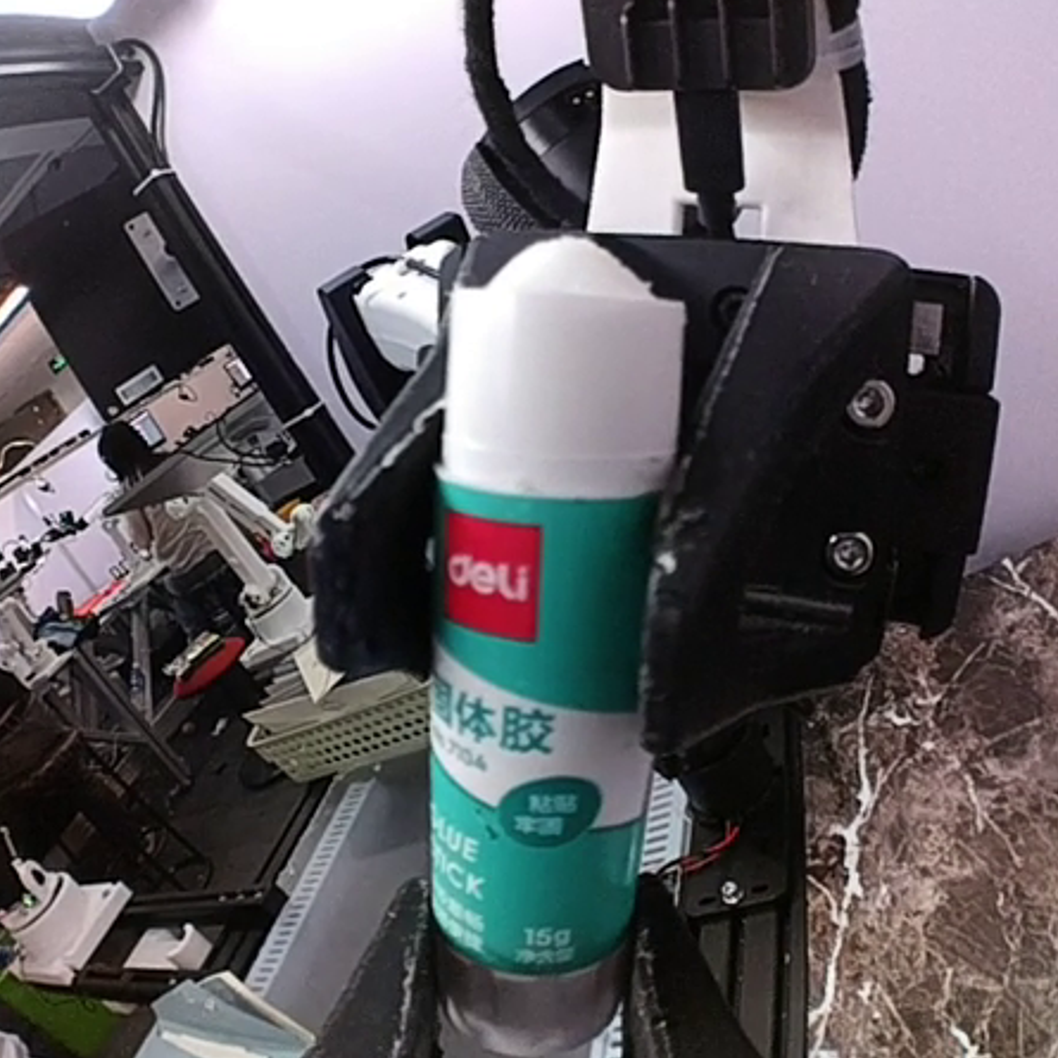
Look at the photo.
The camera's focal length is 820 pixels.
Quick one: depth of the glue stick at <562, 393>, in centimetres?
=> Roughly 6.4 cm.
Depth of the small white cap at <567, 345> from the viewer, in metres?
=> Roughly 0.064 m.
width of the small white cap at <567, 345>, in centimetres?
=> Roughly 2.0 cm.
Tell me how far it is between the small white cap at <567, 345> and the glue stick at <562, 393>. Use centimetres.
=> Roughly 0.4 cm.
